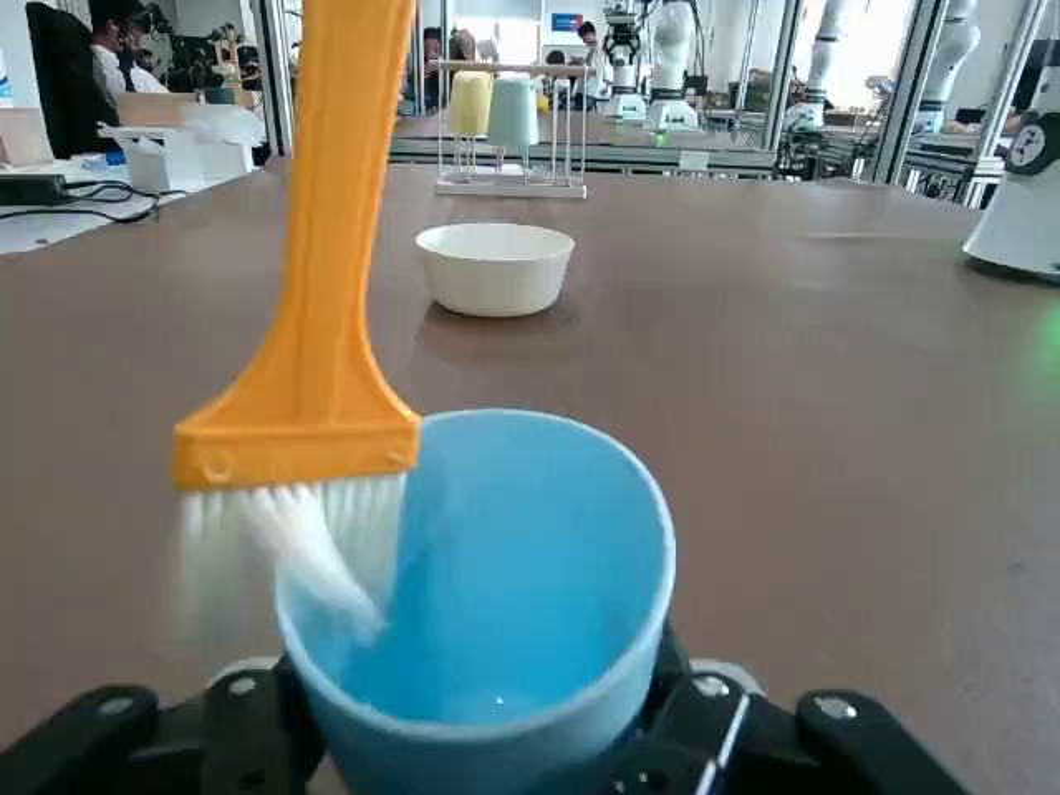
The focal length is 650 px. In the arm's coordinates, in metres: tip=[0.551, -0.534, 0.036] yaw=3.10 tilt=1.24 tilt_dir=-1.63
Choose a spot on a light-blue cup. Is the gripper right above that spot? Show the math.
Light-blue cup: pixel (505, 674)
Where the gripper would land: (498, 615)
Gap right in the picture ≈ 0.002 m
Gap up in the picture ≈ -0.001 m
Picture right, in the arm's axes = (cos(yaw), sin(yaw)) = (cos(3.10), sin(3.10)) = (-0.999, 0.042)
Picture up, in the arm's axes = (-sin(yaw), cos(yaw)) = (-0.042, -0.999)
Move = gap right × picture right + gap up × picture up = 0.002 × (-0.999, 0.042) + (-0.001) × (-0.042, -0.999) = (-0.002, 0.001) m
Goal = tip + move = (0.551, -0.534) + (-0.002, 0.001) = (0.549, -0.533) m
Length of the move = √((-0.002)² + 0.001²) = 0.002 m
Lined up (within 0.02 m)? 0.002 < 0.02, so yes
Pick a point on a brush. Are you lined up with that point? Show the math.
Brush: pixel (295, 459)
Where the gripper would land: (498, 615)
Gap right in the picture ≈ -0.033 m
Gap up in the picture ≈ -0.023 m (measured in the arm's xy plane; from this camera angle, the point appears above the landing spot)
Picture right, in the arm's axes = (cos(yaw), sin(yaw)) = (cos(3.10), sin(3.10)) = (-0.999, 0.042)
Picture up, in the arm's axes = (-sin(yaw), cos(yaw)) = (-0.042, -0.999)
Move = gap right × picture right + gap up × picture up = -0.033 × (-0.999, 0.042) + (-0.023) × (-0.042, -0.999) = (0.034, 0.022) m
Goal = tip + move = (0.551, -0.534) + (0.034, 0.022) = (0.585, -0.512) m
Length of the move = √(0.034² + 0.022²) = 0.040 m
Lined up (within 0.02 m)? 0.040 ≥ 0.02, so no
